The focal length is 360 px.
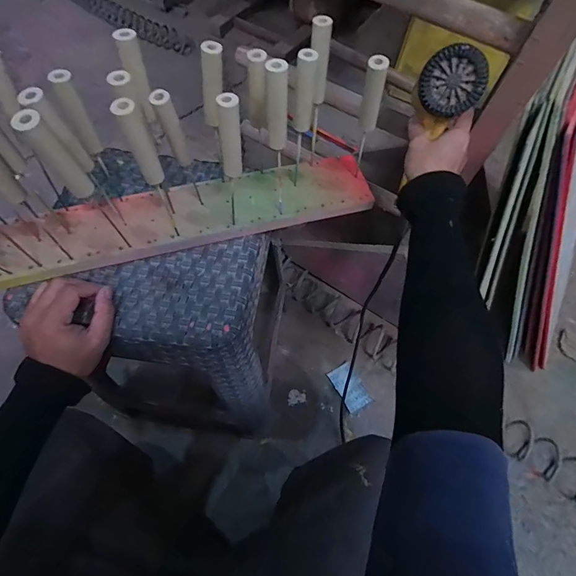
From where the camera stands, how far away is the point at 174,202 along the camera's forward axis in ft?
1.513

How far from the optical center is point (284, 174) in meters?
0.496

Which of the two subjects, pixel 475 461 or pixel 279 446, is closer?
pixel 475 461

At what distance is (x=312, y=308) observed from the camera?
36.76 inches

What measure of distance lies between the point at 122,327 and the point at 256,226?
7.83 inches

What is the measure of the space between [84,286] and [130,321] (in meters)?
0.061

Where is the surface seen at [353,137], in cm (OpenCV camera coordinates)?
(22.9, -52.3, 125.3)

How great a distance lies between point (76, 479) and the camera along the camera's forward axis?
47.5 cm

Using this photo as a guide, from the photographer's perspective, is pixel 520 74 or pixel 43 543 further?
pixel 43 543

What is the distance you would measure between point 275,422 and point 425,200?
63.2 centimetres

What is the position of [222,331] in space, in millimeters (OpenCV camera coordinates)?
(-73, 48, 405)

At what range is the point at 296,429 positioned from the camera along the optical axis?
825 millimetres

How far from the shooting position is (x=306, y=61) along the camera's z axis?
34.6 centimetres

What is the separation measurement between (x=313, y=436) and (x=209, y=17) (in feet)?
5.865

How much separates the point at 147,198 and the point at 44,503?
1.300 feet

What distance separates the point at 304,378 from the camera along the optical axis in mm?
879

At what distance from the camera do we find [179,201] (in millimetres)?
462

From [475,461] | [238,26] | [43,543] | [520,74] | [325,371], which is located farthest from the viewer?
[238,26]

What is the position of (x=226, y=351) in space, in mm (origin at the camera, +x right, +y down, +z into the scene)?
(-71, 73, 417)

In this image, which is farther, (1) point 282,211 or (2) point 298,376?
(2) point 298,376

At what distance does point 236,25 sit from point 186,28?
21.5 centimetres

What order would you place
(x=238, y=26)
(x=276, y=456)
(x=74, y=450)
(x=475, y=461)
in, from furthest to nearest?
1. (x=238, y=26)
2. (x=276, y=456)
3. (x=74, y=450)
4. (x=475, y=461)

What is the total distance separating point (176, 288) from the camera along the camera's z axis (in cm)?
43.2
